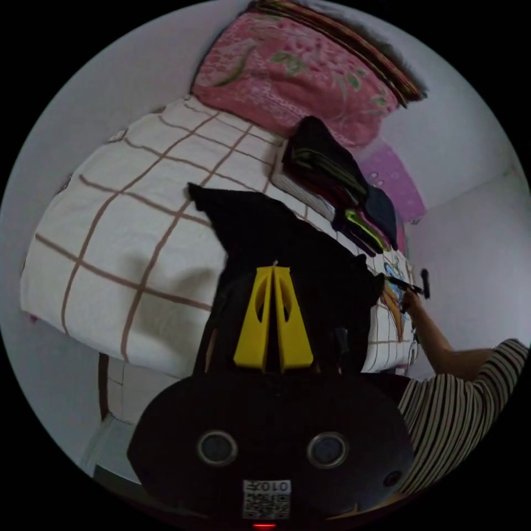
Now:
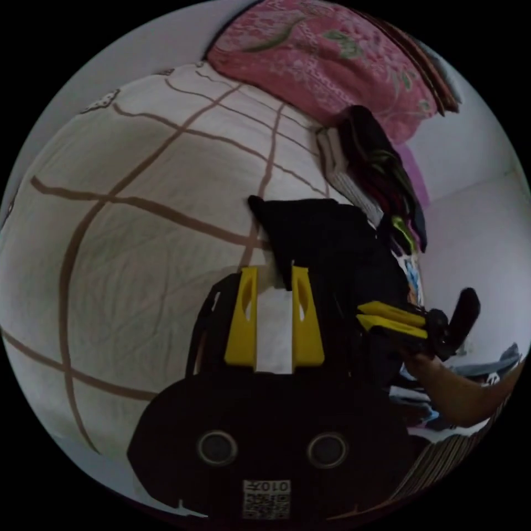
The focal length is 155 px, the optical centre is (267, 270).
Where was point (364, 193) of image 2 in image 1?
[306, 190]
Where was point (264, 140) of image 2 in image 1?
[216, 158]
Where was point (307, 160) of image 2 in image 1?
[255, 168]
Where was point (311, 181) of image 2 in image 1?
[247, 182]
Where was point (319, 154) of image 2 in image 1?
[272, 163]
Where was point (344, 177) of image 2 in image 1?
[282, 178]
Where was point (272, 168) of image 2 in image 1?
[212, 176]
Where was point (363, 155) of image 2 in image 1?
[291, 157]
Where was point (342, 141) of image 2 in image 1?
[287, 149]
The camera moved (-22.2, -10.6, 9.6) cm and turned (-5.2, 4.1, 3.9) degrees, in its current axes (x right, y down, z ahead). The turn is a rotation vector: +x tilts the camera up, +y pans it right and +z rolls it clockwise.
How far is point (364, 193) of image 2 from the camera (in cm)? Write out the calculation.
In image 1: (306, 190)
Lens distortion: too large to triangulate
Depth ≈ 39.6 cm
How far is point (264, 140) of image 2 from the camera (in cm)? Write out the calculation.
In image 1: (216, 158)
Lens distortion: too large to triangulate
Depth ≈ 28.2 cm
